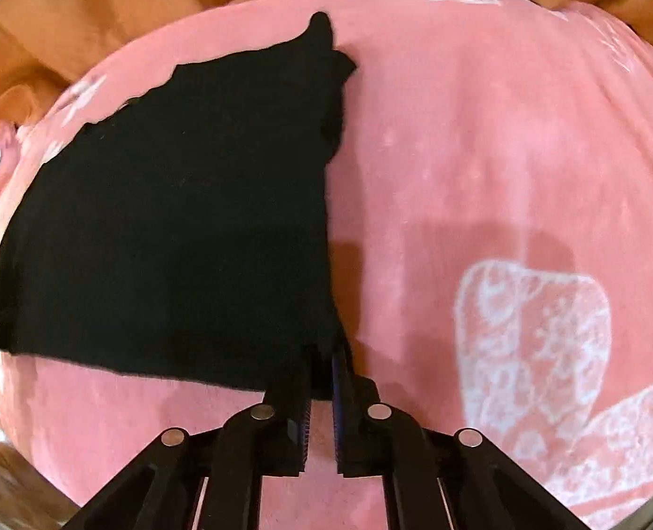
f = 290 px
I'm checking: pixel (202, 262) further than 0.06 metres from the camera? Answer: yep
What's the length of the vector from pixel (383, 192) to pixel (321, 101)? Answer: ~0.072 metres
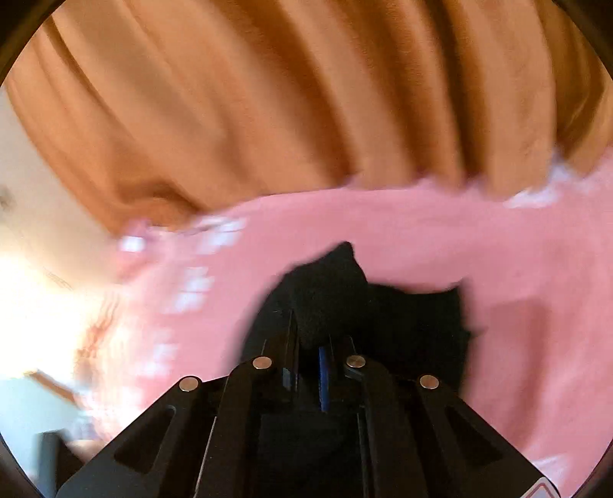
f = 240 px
I'm checking: pixel (419, 133) further than 0.2 metres from the camera? Answer: yep
What's the length of the vector from pixel (326, 73) to pixel (355, 85)? Answer: ~0.041 metres
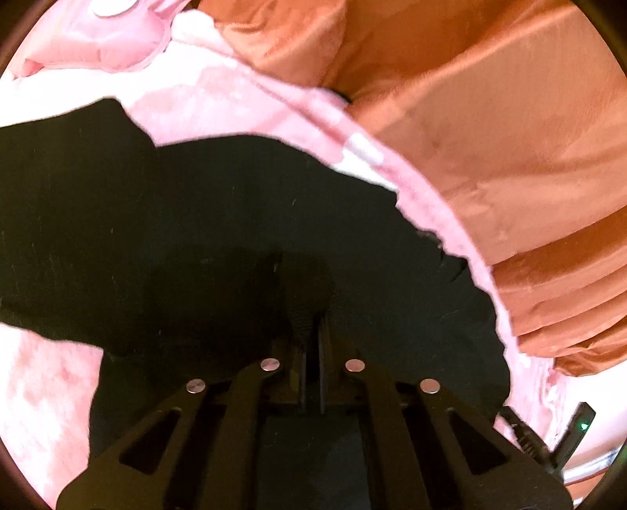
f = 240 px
I'm checking: pixel (217, 258) further than 0.07 metres from the camera? Answer: yep
What's the length of the vector from pixel (376, 210) to pixel (279, 80)? Answer: ~0.148 metres
